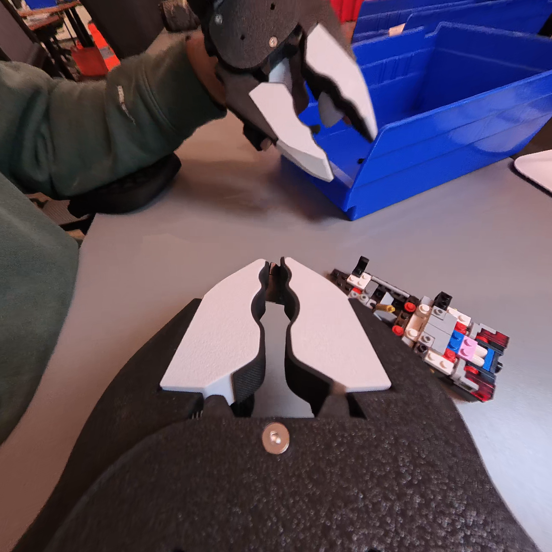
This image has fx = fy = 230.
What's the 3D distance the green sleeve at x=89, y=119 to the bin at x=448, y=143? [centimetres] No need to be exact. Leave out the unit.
38
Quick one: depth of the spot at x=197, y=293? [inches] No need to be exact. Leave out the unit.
9
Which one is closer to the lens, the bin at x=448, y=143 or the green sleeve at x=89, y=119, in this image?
bin
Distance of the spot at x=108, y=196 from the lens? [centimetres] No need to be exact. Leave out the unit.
30
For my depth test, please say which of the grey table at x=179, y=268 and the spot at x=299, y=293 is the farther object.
grey table at x=179, y=268
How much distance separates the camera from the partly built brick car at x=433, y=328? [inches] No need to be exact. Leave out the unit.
6
